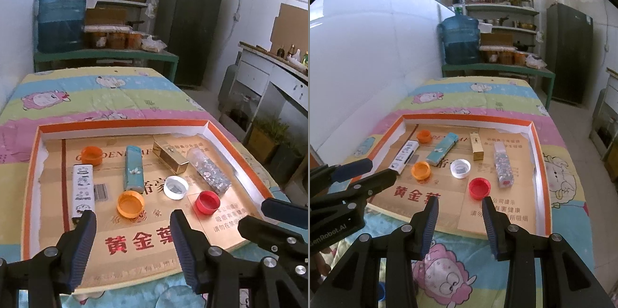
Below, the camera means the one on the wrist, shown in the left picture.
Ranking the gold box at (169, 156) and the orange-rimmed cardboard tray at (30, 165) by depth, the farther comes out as the gold box.
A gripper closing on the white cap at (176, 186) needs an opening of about 0.030 metres.
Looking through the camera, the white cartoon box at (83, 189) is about 0.208 metres away.
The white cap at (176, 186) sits 0.232 metres from the camera.
